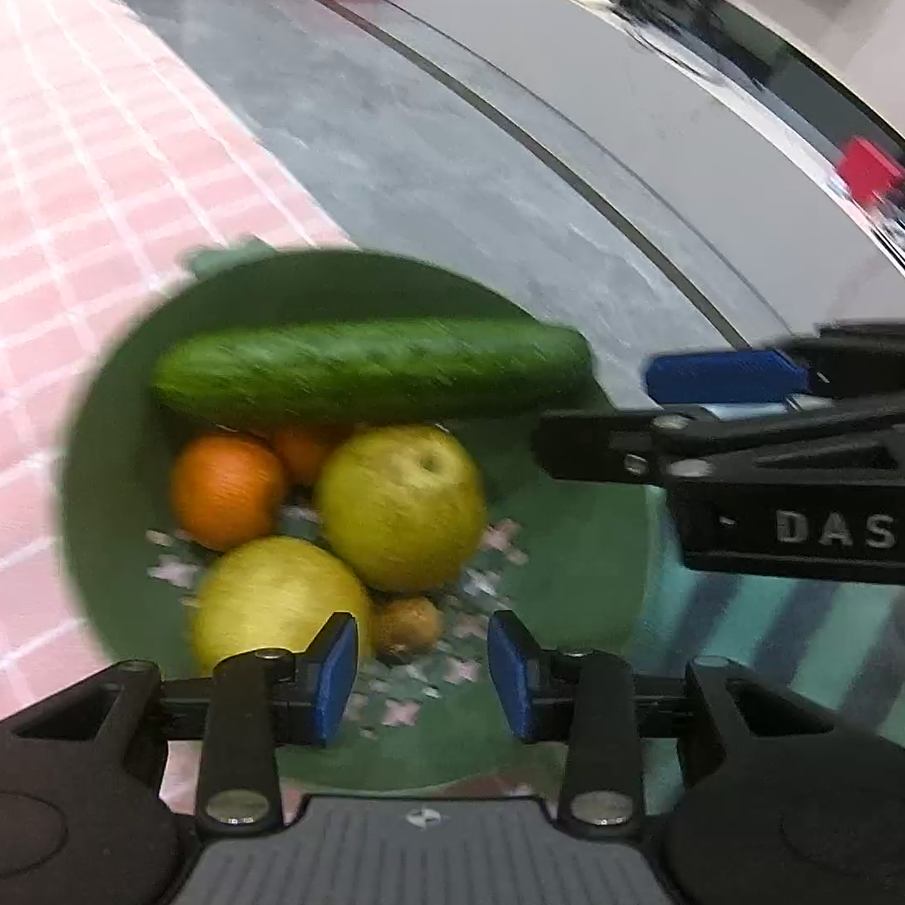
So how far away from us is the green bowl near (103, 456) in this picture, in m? 0.185 m from the camera.
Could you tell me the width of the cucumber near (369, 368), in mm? I'd say 36 mm.
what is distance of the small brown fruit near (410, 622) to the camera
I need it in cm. That's 22.4 cm.
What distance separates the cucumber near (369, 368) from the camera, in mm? I'd estimate 200 mm.
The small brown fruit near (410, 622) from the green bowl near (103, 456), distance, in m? Straight line: 0.124 m.
